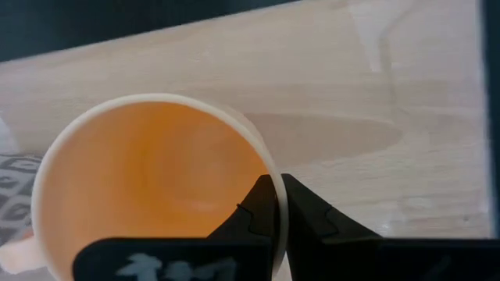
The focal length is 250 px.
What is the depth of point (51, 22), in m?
0.173
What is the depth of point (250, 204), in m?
0.075
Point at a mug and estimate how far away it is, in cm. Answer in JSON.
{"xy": [155, 162], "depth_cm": 15.1}
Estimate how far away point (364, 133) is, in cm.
15.9
